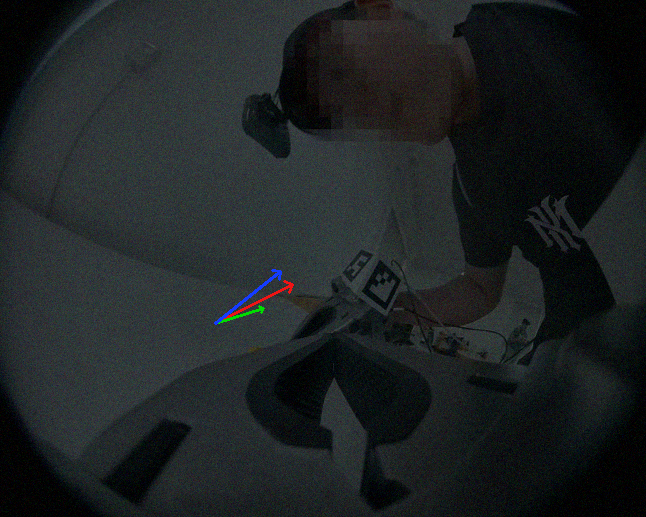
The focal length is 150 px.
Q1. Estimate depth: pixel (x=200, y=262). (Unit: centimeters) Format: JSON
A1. {"answer_cm": 44.0}

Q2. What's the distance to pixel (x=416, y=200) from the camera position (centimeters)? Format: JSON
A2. {"answer_cm": 209.3}

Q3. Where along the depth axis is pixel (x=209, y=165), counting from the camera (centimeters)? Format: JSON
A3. {"answer_cm": 37.9}

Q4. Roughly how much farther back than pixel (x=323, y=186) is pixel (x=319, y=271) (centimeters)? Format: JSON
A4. {"answer_cm": 17.7}

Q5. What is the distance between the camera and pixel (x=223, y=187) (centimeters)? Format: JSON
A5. {"answer_cm": 43.7}

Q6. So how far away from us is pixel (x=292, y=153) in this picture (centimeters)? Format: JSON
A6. {"answer_cm": 59.4}

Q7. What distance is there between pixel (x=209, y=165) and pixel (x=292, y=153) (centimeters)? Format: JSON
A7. {"answer_cm": 35.2}

